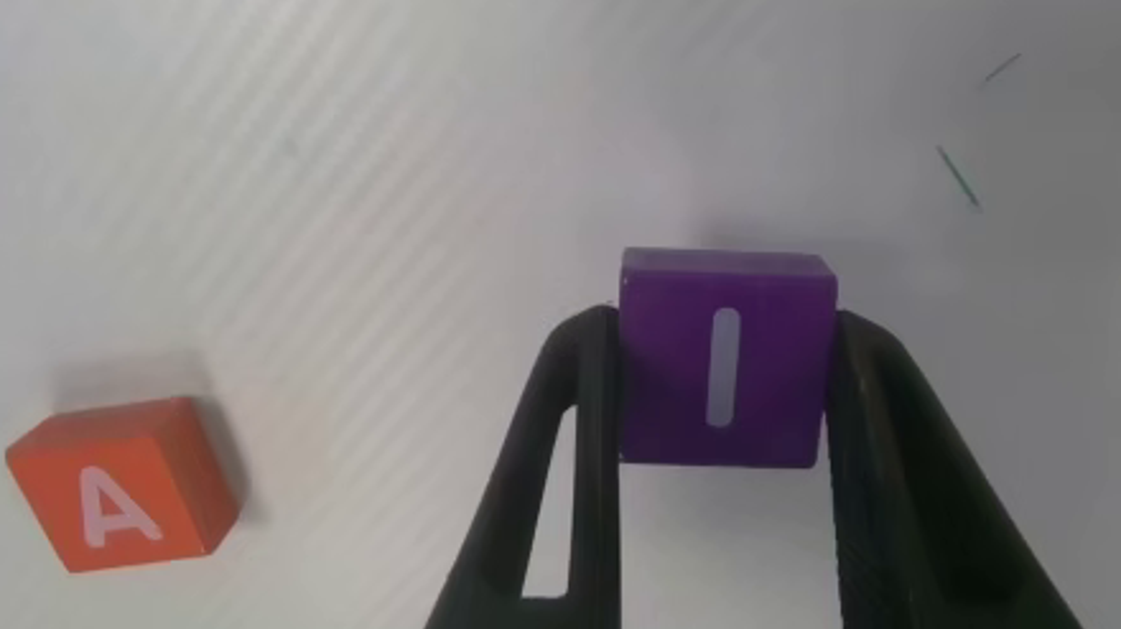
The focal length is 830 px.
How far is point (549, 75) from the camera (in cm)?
13.6
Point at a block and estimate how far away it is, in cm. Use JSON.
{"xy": [126, 485], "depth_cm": 15.2}
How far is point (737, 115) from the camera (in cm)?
14.0
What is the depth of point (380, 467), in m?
0.167
